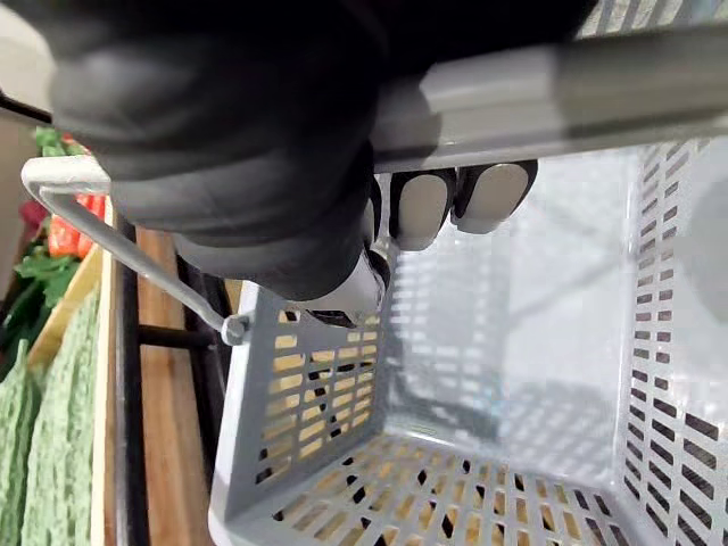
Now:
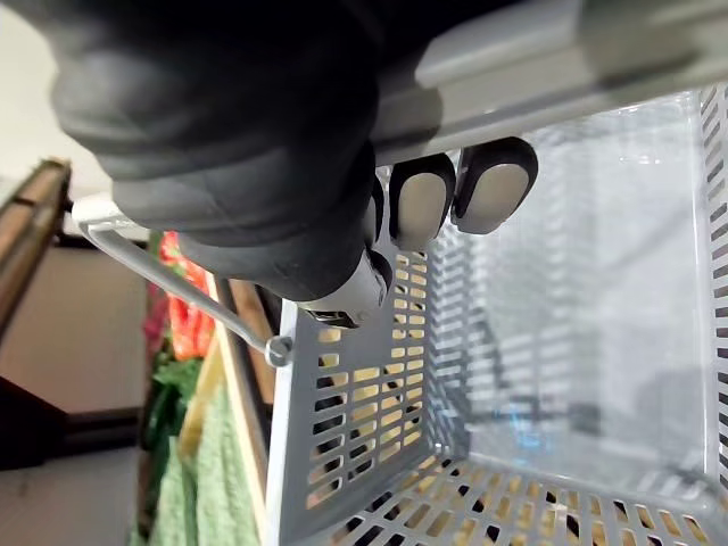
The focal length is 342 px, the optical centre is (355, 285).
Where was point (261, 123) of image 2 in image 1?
on the gripper
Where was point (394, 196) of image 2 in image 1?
on the gripper
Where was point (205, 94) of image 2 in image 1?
on the gripper
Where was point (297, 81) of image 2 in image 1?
on the gripper
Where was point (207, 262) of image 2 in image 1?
on the gripper
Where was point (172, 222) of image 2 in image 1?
on the gripper
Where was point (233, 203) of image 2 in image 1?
on the gripper
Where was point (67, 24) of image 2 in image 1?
on the gripper
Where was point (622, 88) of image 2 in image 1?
on the gripper
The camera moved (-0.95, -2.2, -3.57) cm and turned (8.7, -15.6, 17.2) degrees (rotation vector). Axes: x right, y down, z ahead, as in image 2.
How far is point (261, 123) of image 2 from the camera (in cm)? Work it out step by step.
Same point in image 1: it moves with the camera, so can't triangulate
Depth ~ 4.8 cm
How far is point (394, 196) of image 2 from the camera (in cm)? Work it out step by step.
Same point in image 1: it moves with the camera, so can't triangulate
Depth ~ 9.7 cm
